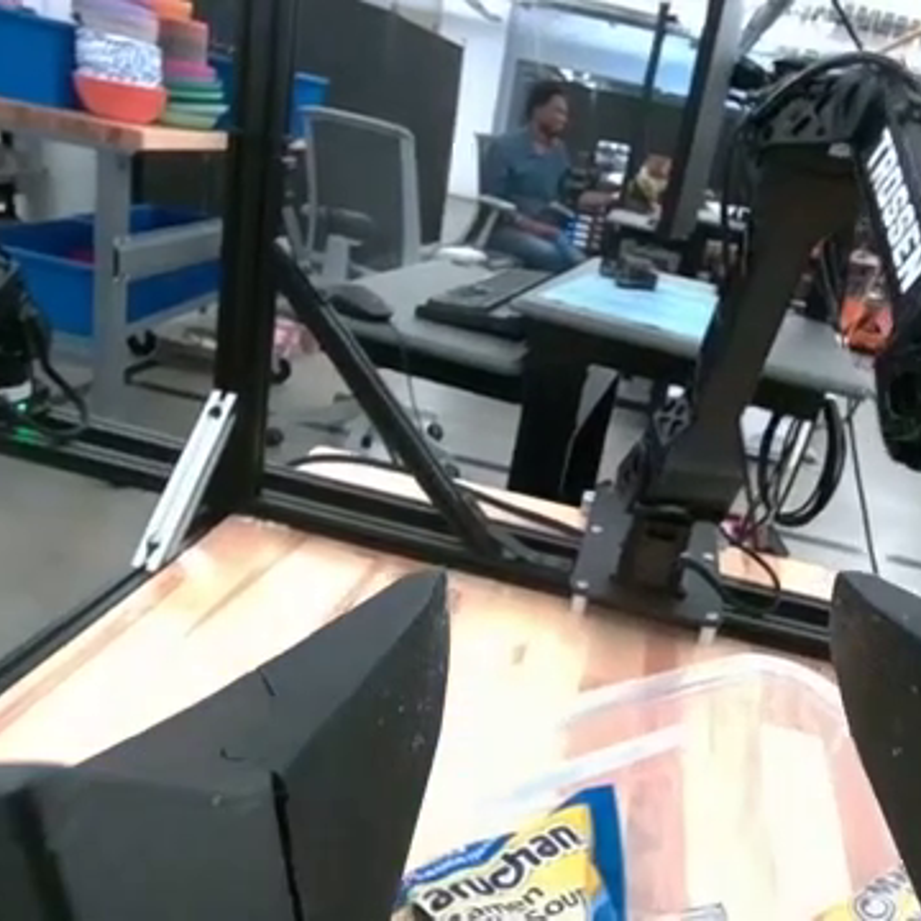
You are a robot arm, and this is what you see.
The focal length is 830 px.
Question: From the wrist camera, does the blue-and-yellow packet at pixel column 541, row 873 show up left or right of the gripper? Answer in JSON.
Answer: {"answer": "left"}

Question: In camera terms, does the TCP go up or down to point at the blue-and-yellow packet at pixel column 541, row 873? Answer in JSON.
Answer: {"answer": "down"}

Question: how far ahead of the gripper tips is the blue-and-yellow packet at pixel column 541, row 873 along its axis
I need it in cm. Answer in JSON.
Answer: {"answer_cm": 12.3}

